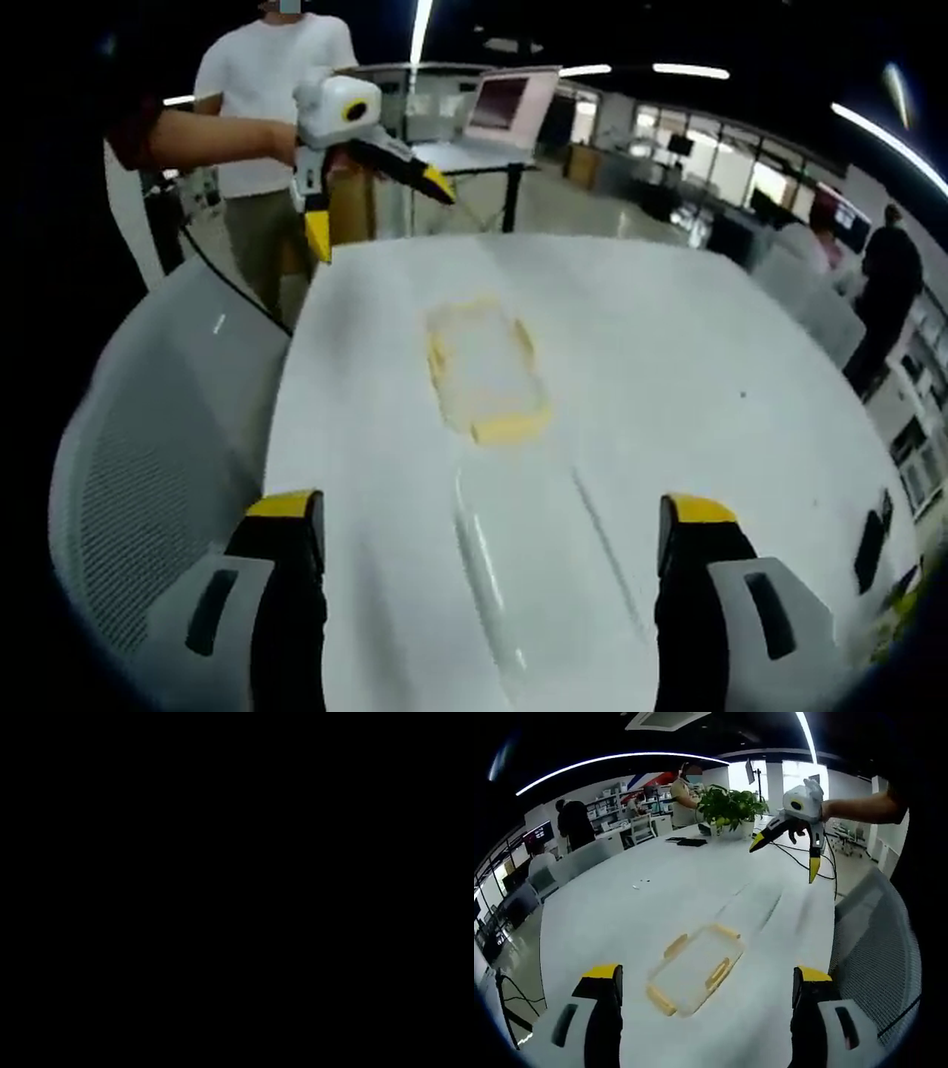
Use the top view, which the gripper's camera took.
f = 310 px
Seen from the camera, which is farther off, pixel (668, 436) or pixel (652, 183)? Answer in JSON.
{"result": "pixel (652, 183)"}
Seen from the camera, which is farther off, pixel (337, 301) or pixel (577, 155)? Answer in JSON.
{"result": "pixel (577, 155)"}
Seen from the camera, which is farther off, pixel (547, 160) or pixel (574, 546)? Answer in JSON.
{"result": "pixel (547, 160)"}
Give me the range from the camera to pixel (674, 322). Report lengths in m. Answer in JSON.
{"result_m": 0.445}
